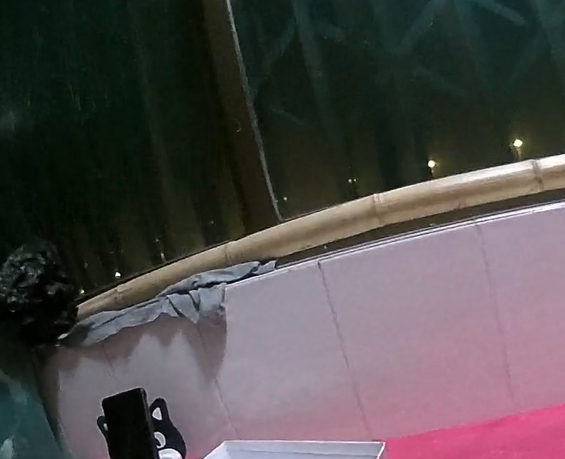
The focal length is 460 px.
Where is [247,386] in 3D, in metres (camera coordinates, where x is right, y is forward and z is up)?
(-0.053, 0.605, -0.213)

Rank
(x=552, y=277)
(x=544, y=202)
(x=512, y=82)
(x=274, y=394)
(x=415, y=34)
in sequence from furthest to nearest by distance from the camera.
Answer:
(x=415, y=34) → (x=512, y=82) → (x=274, y=394) → (x=544, y=202) → (x=552, y=277)

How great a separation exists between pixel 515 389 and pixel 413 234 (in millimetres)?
235

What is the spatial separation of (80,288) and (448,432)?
2.432ft

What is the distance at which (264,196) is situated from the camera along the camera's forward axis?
701 mm

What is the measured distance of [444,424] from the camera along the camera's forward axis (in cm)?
51.1

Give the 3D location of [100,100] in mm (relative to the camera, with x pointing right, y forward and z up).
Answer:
(-371, 838, 269)

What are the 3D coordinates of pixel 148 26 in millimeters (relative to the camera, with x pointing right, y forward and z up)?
(-275, 795, 399)

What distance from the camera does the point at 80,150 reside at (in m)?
0.857

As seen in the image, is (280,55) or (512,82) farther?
(280,55)

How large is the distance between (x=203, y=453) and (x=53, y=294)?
362 mm

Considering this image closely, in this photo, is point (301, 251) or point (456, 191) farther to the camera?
point (301, 251)

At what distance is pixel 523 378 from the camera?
1.560 ft

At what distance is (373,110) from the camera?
0.732 meters

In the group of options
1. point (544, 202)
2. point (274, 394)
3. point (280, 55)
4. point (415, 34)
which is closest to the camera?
point (544, 202)

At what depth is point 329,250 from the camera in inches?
23.48

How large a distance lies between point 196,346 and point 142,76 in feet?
1.663

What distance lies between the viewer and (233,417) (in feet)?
2.020

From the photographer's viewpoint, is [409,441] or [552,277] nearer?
[552,277]

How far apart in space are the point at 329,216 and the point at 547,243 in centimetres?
27.4

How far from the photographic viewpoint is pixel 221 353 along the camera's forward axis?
61.5cm

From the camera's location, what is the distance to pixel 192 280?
631 millimetres

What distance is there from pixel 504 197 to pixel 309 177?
33.1 cm
